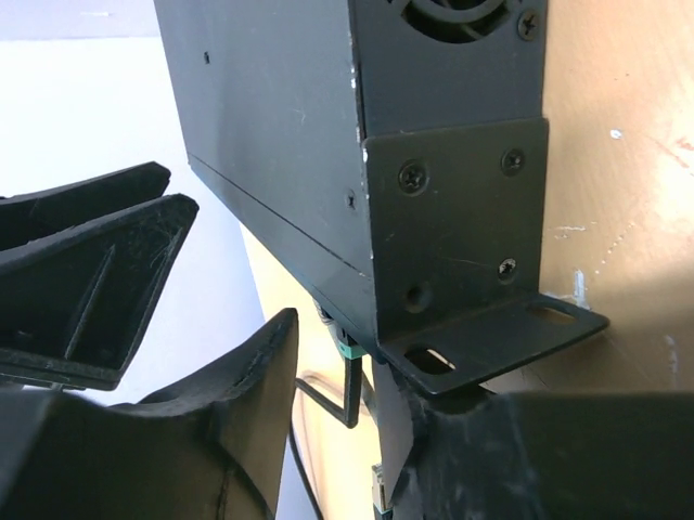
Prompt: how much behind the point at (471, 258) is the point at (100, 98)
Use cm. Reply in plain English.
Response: 46 cm more distance.

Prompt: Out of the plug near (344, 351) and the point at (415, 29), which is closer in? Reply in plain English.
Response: The point at (415, 29) is the nearer one.

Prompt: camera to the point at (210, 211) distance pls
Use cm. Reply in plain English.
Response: That's 56 cm.

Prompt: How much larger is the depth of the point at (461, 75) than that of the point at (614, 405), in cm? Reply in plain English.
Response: By about 4 cm.

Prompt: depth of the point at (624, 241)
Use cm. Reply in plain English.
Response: The point at (624, 241) sits about 8 cm away.

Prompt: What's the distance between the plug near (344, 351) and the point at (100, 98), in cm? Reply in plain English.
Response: That's roughly 57 cm.

